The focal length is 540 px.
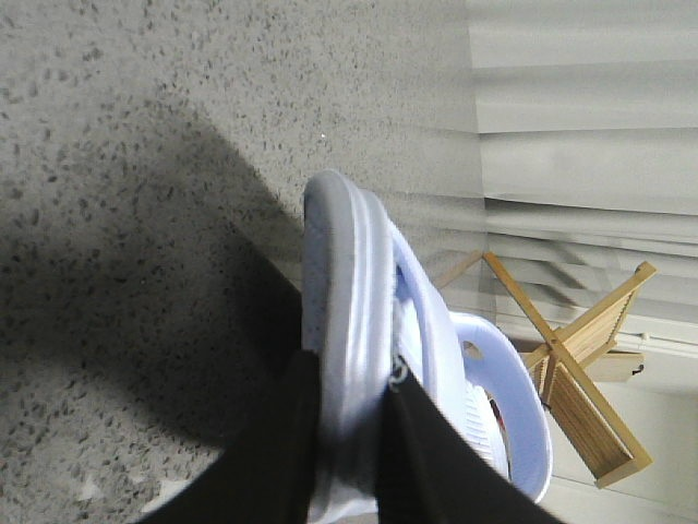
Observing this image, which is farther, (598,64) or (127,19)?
(598,64)

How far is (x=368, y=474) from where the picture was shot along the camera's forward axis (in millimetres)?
98

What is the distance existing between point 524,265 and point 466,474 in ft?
3.768

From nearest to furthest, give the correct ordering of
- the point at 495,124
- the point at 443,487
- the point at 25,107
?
the point at 443,487 < the point at 25,107 < the point at 495,124

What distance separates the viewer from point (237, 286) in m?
0.205

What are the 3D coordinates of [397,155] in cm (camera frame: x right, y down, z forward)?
(3.4, -6.1, 38.7)

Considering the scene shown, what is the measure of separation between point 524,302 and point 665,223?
10.17 inches

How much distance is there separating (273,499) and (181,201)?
0.397 feet

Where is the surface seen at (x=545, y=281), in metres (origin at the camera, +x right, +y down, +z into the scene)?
(0.434, 0.090, 1.194)

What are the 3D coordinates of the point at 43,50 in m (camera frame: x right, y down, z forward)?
(-0.067, -0.042, 0.119)

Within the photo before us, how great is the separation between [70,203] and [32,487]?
0.225ft

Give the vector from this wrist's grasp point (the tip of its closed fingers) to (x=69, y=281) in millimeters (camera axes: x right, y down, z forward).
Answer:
(-68, -23, 17)

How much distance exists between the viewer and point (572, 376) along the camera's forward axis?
0.868 meters

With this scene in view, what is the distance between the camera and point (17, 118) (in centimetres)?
11.6

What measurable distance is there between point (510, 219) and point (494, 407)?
2.663 ft

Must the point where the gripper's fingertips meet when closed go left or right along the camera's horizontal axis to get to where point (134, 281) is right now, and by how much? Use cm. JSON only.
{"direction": "left", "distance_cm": 6.1}

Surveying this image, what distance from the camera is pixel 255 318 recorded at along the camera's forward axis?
222 millimetres

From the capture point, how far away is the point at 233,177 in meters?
0.195

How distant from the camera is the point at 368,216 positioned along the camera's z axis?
0.373 ft

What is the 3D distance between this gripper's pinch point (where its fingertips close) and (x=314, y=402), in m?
0.026

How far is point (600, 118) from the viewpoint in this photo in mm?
667

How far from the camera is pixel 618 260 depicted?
1042mm

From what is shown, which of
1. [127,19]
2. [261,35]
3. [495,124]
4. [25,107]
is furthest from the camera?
[495,124]

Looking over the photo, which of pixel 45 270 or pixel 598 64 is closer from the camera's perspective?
pixel 45 270

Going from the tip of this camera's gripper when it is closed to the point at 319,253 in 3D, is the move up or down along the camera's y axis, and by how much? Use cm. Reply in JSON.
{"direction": "up", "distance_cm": 3.0}

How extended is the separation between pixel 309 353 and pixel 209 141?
3.79 inches

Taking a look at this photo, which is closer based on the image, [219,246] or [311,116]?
[219,246]
